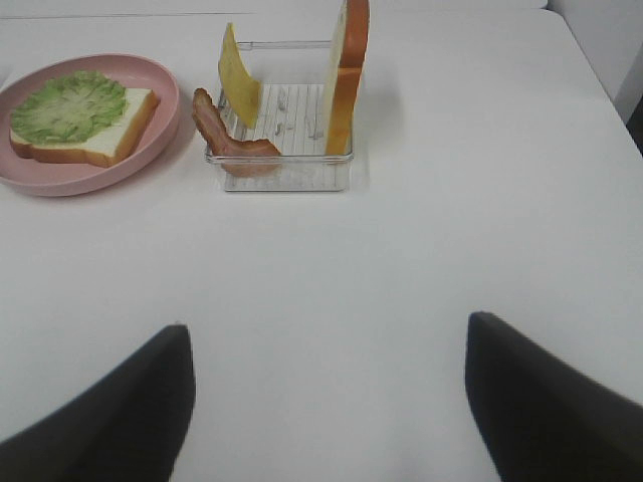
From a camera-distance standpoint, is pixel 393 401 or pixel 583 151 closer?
pixel 393 401

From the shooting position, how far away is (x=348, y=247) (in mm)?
429

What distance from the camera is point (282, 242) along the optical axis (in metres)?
0.436

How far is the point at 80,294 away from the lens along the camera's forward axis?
41.1 cm

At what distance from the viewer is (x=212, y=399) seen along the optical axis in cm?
35.2

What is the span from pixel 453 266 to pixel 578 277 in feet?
0.314

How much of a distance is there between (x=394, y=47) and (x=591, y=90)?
0.226m

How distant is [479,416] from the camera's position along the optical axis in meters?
0.112

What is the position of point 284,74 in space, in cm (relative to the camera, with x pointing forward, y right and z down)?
(57.4, -4.3, -16.9)

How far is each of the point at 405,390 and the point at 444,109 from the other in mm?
313

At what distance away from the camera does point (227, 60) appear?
0.505 metres

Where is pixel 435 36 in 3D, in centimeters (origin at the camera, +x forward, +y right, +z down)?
(63.0, 14.1, -23.2)

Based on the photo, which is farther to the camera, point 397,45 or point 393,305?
point 397,45

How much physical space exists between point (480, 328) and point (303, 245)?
0.328 metres

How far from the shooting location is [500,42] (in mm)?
616

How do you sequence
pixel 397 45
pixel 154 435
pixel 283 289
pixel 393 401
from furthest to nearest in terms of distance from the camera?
pixel 397 45 > pixel 283 289 > pixel 393 401 > pixel 154 435

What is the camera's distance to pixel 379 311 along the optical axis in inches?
15.31

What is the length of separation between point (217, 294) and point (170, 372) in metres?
0.308

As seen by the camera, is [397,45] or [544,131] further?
[397,45]

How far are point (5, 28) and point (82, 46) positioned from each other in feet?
0.434

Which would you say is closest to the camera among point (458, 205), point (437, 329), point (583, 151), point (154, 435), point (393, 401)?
point (154, 435)

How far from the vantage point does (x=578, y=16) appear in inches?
23.97

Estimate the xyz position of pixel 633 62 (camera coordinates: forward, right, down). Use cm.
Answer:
(50.7, 31.1, -16.0)
